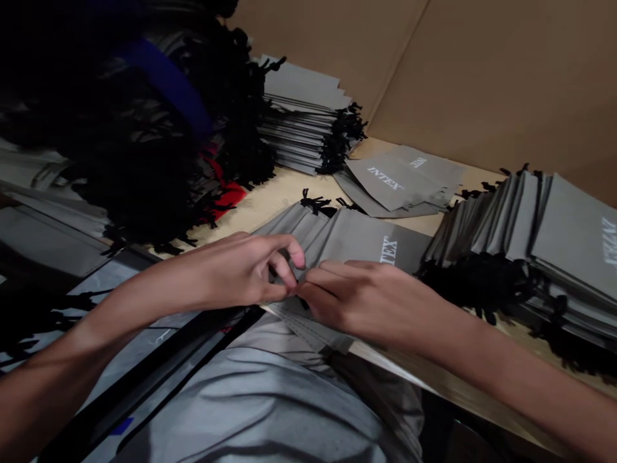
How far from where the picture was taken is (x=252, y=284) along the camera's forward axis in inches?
6.65

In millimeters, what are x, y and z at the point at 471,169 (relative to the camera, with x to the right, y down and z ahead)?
(384, -196, 490)

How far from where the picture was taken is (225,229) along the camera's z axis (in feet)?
0.959

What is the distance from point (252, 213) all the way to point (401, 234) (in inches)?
9.36

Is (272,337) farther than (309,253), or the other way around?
(272,337)

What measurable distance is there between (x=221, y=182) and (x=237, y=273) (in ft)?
0.666

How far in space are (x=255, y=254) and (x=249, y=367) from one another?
295mm

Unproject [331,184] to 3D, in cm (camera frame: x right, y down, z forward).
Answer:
(4.4, -12.2, 39.5)

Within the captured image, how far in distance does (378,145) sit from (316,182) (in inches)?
10.02

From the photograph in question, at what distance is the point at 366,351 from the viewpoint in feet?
0.700

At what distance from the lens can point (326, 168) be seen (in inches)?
15.02

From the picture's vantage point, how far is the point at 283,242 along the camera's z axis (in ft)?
0.644

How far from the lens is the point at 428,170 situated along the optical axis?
0.453m

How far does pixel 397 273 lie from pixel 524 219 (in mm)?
155

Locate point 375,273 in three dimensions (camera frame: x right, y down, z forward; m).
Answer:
(0.056, 0.046, 0.172)

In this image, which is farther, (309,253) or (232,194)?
(232,194)

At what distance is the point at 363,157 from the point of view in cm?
46.6

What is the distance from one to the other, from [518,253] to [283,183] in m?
0.336

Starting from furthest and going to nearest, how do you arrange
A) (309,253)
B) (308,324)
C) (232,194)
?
(232,194) → (309,253) → (308,324)

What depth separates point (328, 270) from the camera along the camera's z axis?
0.628ft

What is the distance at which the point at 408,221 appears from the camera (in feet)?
1.146

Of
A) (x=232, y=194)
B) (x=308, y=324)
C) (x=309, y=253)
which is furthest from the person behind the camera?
(x=232, y=194)
